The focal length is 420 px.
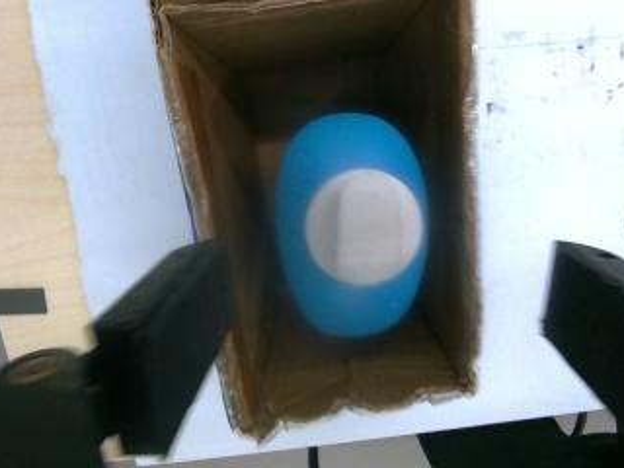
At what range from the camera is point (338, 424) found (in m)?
0.341

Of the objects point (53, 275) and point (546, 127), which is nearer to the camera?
point (546, 127)

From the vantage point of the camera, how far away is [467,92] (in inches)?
5.54

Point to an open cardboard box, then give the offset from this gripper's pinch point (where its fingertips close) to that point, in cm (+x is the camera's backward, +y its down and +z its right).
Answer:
[209, 184], offset (-4.5, -2.6, -5.6)

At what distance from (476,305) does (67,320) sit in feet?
1.082

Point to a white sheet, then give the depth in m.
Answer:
[615,166], 0.301 m

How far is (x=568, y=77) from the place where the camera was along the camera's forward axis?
28.9cm

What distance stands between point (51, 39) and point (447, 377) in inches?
12.92

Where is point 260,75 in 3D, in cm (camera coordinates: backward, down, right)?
(-28.0, -10.4, -3.3)

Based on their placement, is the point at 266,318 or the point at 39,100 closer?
the point at 266,318

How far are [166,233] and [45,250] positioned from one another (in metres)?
0.097

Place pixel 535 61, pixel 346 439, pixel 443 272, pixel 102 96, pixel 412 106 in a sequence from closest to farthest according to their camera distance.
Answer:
pixel 443 272, pixel 412 106, pixel 535 61, pixel 102 96, pixel 346 439

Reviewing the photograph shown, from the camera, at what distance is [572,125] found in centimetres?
29.5

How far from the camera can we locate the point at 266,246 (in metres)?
0.269

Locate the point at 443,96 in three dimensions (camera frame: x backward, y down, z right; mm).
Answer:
(-159, -53, 51)

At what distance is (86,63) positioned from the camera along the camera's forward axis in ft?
0.996

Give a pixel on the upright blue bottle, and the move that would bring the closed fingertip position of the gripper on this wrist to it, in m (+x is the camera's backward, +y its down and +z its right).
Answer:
(351, 227), offset (-0.005, -0.010, -0.007)

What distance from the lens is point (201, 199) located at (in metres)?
0.149

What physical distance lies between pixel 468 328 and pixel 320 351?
0.254 ft

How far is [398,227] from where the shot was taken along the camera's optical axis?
0.118 metres
